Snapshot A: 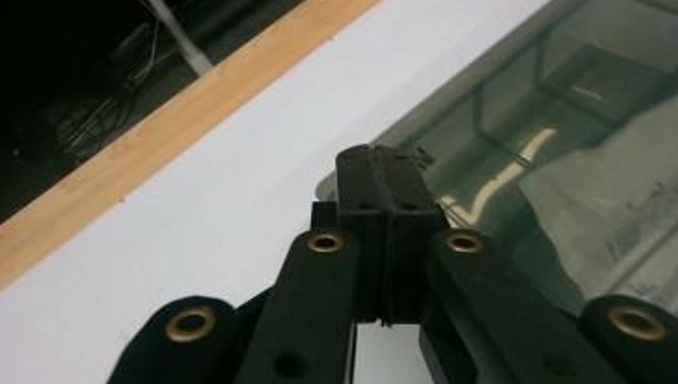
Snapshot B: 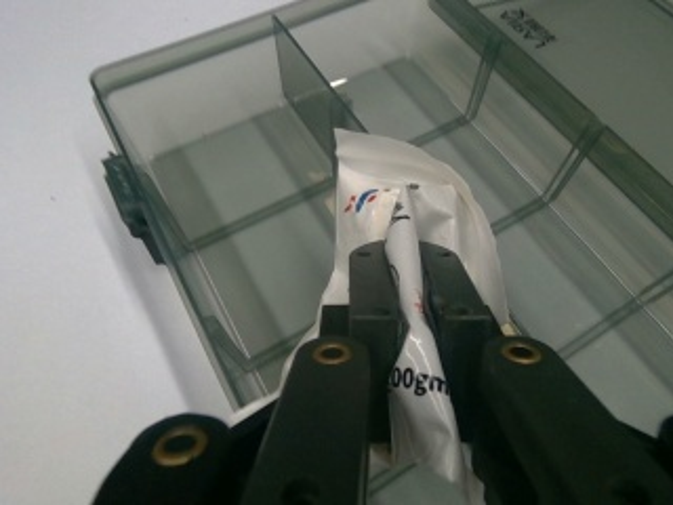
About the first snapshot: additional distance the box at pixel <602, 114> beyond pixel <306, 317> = 15.6cm.
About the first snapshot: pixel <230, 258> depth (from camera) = 24.0cm.
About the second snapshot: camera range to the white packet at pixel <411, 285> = 8.9cm.
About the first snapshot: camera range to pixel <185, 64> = 159.8cm.
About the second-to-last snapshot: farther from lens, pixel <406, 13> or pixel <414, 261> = Pixel <406, 13>.
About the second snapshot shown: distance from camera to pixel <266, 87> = 18.4cm.
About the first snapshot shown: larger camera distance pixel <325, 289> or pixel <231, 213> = Pixel <231, 213>.
